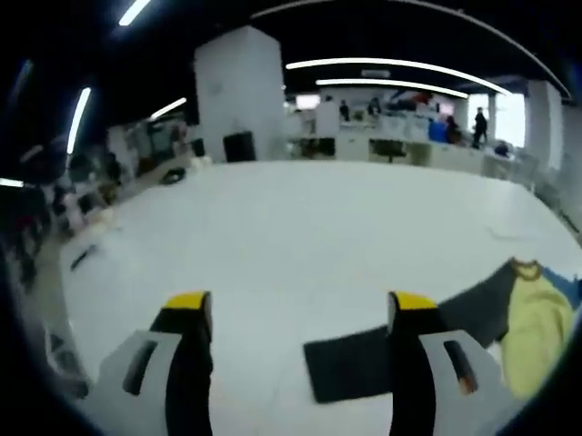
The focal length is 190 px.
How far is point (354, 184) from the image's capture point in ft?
2.169

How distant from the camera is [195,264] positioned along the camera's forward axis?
0.351 meters

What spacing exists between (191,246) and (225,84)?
8.772 ft

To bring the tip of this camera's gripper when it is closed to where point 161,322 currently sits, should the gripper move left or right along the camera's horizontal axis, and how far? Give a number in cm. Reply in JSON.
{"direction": "left", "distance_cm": 6.6}

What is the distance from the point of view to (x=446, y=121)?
10.929 ft

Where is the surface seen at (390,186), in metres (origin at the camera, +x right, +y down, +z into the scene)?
(0.324, -0.089, 0.623)

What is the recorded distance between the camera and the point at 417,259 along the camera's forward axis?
310mm

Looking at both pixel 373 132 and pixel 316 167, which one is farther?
pixel 373 132

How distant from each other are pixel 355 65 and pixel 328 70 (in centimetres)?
87.1

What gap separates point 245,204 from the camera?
58.5 cm

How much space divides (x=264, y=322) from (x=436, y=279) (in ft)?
0.950

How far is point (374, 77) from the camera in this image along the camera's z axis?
16.055ft

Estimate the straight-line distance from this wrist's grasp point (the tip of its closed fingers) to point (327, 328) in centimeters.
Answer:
14.9

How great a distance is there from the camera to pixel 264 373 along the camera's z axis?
167mm

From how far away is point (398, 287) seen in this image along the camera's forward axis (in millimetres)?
263

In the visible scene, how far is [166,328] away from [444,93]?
26.021 ft

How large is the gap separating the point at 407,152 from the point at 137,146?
7249 mm

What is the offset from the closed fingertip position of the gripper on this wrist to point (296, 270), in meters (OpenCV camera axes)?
(-0.002, 0.052, 0.205)

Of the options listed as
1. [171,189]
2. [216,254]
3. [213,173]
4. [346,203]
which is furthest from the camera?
[213,173]

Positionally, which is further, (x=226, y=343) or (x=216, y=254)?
(x=216, y=254)

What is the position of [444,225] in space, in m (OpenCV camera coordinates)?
(0.368, 0.035, 0.386)

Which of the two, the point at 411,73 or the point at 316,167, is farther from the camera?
the point at 411,73

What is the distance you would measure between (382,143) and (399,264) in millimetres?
3030

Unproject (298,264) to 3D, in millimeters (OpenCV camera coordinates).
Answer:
(0, 95, 340)

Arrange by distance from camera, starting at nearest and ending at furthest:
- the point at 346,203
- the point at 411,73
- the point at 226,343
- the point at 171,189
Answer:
the point at 226,343 < the point at 346,203 < the point at 171,189 < the point at 411,73

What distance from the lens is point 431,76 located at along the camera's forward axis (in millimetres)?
3980

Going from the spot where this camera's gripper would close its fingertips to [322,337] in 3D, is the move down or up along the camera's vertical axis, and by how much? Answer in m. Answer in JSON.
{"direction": "down", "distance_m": 0.111}
